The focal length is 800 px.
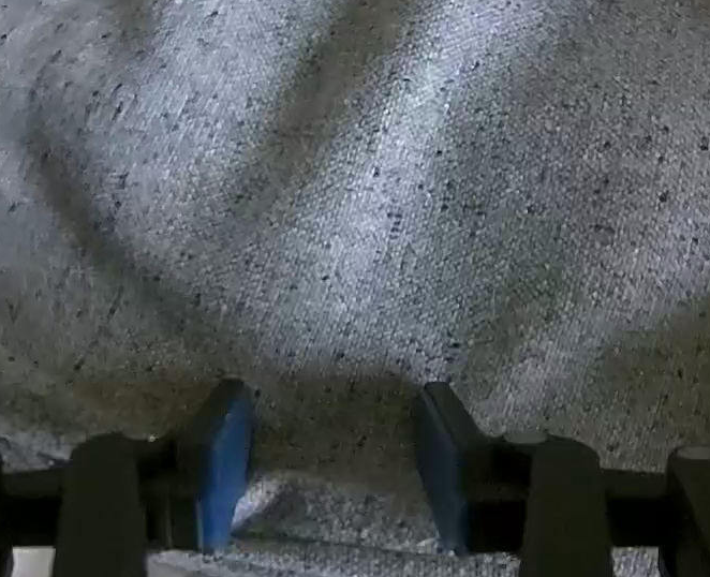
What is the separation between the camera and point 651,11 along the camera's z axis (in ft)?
0.548

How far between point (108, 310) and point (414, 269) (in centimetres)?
6.4

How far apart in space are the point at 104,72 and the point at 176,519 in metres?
0.112

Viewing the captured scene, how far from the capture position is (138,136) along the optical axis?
167 mm

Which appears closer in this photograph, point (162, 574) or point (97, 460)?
point (97, 460)

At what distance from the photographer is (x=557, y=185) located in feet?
0.526

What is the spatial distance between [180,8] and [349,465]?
107 millimetres

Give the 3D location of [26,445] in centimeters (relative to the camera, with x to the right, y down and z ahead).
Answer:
(-6.9, 3.4, 15.8)

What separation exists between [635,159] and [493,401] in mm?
58

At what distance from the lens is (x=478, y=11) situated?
0.546ft

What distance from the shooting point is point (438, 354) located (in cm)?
15.5

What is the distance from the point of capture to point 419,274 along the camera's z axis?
0.521 feet

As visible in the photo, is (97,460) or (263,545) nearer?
(97,460)

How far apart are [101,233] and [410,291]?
66 millimetres

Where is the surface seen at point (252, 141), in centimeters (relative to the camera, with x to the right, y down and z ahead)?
(-2.1, -3.1, 16.6)

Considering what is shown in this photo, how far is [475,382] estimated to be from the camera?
0.501 feet

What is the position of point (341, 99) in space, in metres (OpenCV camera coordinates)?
(-0.003, -0.039, 0.164)

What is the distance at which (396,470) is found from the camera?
0.487 feet

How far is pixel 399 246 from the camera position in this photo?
0.523 ft

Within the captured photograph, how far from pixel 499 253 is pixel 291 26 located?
0.227 feet
